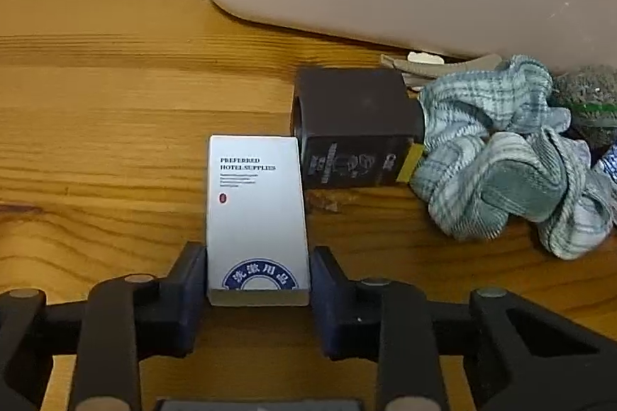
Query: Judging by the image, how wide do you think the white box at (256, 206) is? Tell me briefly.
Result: The true width of the white box at (256, 206) is 30 millimeters.
